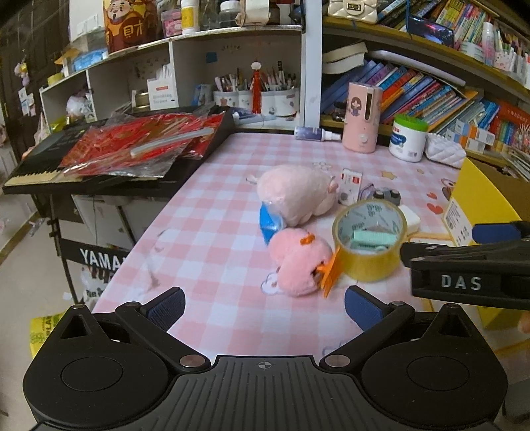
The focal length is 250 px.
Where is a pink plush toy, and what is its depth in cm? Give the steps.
Pixel: (295, 250)
Edges: (282, 291), (308, 232)
Span in the image = √((308 - 282)² + (291 - 232)²) = 64 px
True span ≈ 6.3 cm
Distance = focal length · true span / span in the image = 250 · 6.3 / 64 = 24.6 cm
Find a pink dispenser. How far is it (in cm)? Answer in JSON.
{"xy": [363, 106], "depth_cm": 47.9}
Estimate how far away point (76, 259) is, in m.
0.89
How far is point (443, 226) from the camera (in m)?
0.34
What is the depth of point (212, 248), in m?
0.31
